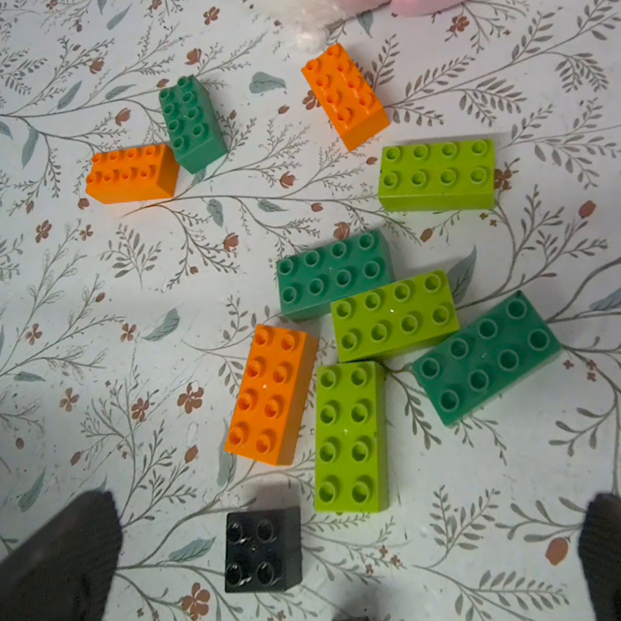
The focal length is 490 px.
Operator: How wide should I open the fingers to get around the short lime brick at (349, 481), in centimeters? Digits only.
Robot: 3.4
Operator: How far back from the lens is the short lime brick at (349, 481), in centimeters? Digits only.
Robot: 22.9
